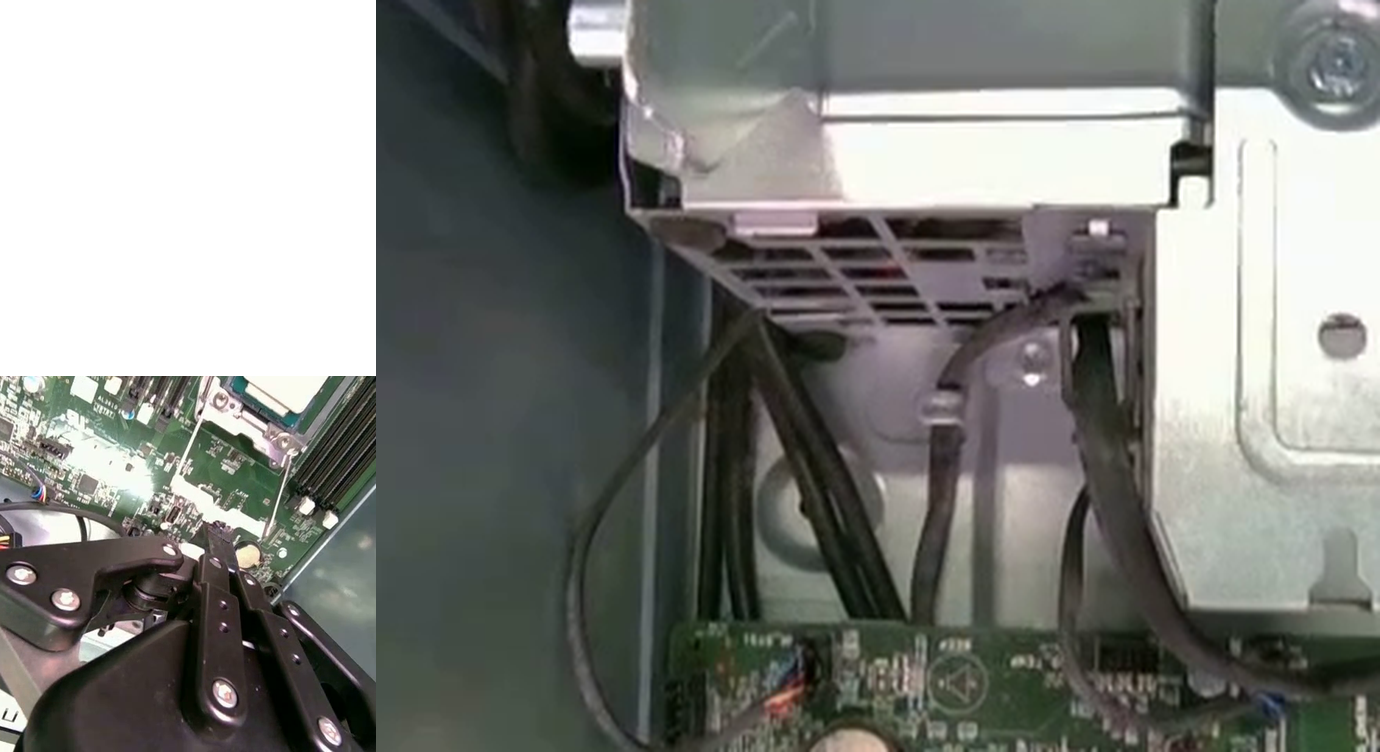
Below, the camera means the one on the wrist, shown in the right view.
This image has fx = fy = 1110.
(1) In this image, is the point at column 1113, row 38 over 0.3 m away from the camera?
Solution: no
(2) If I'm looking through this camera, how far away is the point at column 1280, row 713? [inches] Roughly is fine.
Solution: 8 in
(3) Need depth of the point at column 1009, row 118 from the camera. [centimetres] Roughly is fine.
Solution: 15 cm
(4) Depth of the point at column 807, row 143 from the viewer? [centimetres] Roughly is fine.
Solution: 16 cm
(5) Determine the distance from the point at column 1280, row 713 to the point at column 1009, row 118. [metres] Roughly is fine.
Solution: 0.13 m
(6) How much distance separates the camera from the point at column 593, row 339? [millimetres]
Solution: 208 mm
